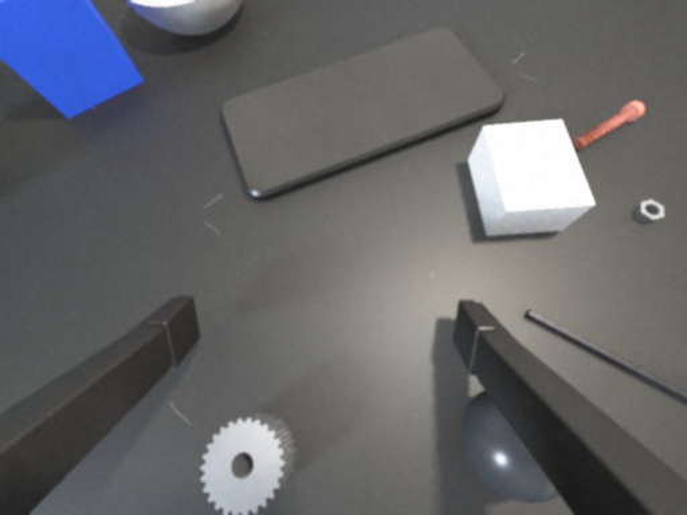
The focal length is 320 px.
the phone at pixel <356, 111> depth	7.2 in
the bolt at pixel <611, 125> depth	6.7 in
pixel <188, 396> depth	5.5 in
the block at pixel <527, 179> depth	5.4 in
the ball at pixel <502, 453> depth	3.8 in
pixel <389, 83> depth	7.5 in
